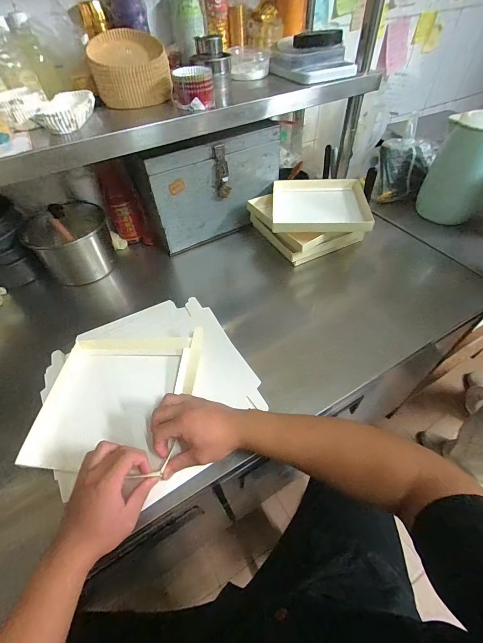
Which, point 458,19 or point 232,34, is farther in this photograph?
point 458,19

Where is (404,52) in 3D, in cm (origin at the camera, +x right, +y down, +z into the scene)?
(56.2, -92.7, 101.6)

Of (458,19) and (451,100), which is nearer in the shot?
(458,19)

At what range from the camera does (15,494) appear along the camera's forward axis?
1249 millimetres

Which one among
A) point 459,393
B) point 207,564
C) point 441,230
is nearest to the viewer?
point 441,230

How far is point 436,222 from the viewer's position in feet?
2.767

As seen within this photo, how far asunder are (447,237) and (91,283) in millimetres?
1001

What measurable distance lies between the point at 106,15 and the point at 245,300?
764 millimetres

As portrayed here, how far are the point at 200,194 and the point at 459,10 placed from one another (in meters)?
1.178

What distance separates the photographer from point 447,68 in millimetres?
1167

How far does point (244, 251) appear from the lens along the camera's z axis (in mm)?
934

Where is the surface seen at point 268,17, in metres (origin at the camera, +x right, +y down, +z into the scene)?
(0.065, -0.725, 0.703)

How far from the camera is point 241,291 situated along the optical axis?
103.0 centimetres

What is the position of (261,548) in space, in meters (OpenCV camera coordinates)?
(0.070, 0.779, 1.011)

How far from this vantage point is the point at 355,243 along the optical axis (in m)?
0.777

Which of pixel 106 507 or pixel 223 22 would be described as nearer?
pixel 106 507

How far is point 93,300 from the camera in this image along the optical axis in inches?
32.33

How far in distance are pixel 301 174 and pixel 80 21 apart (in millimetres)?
641

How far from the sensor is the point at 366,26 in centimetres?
65.3

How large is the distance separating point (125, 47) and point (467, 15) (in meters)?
1.231

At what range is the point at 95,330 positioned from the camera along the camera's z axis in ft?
2.031

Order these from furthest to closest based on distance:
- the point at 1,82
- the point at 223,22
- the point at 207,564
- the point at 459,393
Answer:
1. the point at 459,393
2. the point at 207,564
3. the point at 223,22
4. the point at 1,82

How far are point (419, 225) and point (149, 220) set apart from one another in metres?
0.808
